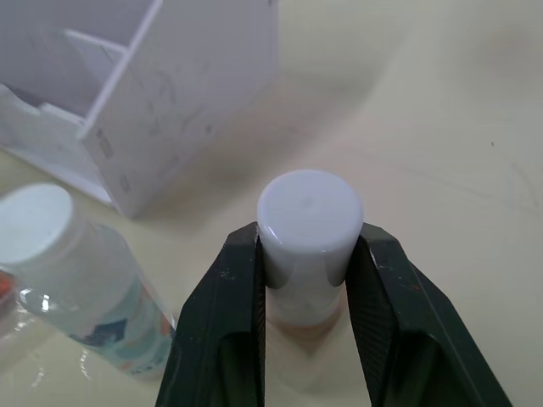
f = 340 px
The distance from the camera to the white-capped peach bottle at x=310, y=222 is 76 millimeters.
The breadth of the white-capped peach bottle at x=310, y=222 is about 21 millimeters.
